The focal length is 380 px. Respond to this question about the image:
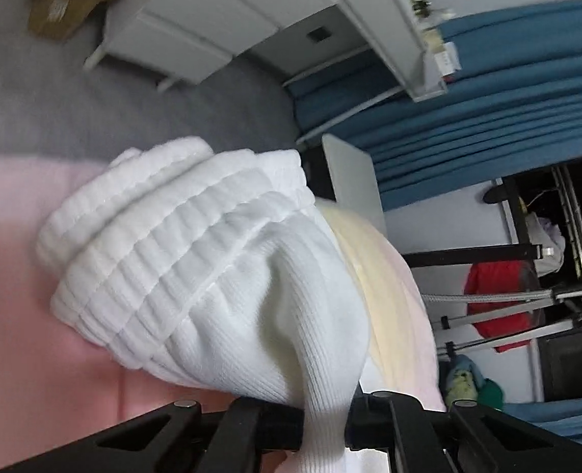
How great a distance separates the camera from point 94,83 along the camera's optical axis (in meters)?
0.976

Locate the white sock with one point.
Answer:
(200, 257)

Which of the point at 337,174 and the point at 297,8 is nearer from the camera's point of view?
the point at 297,8

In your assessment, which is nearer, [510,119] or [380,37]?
[380,37]

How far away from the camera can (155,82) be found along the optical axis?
1.195 meters

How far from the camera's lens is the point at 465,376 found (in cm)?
136.8

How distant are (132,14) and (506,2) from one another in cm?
169.7

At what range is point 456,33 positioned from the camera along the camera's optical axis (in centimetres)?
160.7

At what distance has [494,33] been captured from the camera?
59.77 inches

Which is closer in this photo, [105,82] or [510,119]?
[105,82]

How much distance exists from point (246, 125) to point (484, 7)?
133.1 centimetres

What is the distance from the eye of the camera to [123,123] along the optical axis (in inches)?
41.23

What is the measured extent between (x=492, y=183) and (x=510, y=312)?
0.722 meters

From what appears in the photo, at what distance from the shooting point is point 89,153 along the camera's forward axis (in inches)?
36.45

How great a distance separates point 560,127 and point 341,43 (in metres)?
1.132

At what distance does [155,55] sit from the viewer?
983mm

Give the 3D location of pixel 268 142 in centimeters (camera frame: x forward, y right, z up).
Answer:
(171.3, -10.5, 42.9)

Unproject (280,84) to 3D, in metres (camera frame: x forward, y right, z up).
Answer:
(1.969, -0.068, 0.833)
